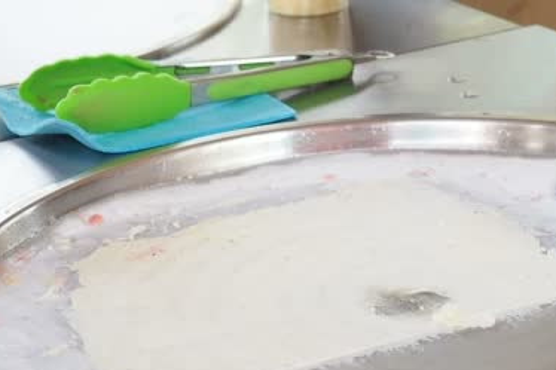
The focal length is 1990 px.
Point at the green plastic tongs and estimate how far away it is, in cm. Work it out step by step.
Position in the image: (170, 83)
Endpoints: (24, 98), (393, 54)
Span in the image = sqrt((393 - 24)^2 + (98 - 54)^2) = 372 px
Actual span ≈ 25.5 cm
Distance = focal length * actual span / span in the image = 1990 * 25.5 / 372 = 136.4 cm
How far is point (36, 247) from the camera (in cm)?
121.2
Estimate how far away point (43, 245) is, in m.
1.22
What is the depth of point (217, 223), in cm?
124.8
